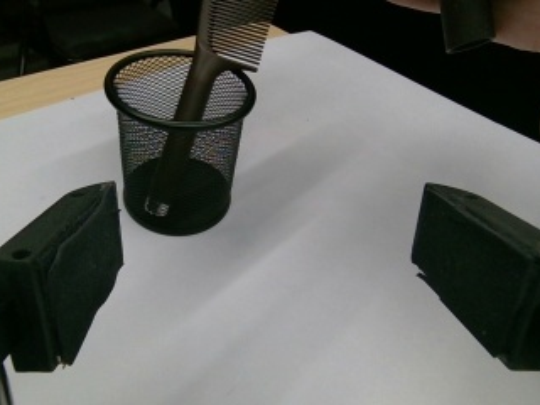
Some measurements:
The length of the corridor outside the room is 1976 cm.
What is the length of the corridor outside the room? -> 1976 cm.
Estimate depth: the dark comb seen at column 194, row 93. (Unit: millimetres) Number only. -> 236
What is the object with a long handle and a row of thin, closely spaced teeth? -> It is a comb.
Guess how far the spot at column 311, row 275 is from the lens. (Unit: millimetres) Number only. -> 262
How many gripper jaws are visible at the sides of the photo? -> Two gripper jaws.
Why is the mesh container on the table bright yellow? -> The mesh container is not yellow; it is black.
